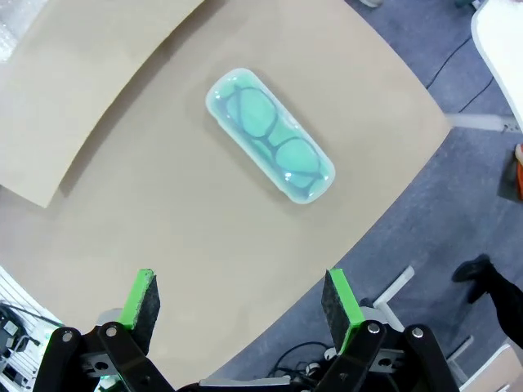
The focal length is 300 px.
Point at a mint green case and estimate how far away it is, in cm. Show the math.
Location: (243, 106)
Endpoints: (219, 80), (323, 192)
Apparent size = √((323 - 219)² + (192 - 80)²) = 153 px
Physical size ≈ 16.1 cm
Depth = focal length · physical size / apparent size = 300 · 16.1 / 153 = 31.6 cm
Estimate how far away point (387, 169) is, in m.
0.343
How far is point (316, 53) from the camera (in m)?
0.303
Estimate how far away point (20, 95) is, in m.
0.212
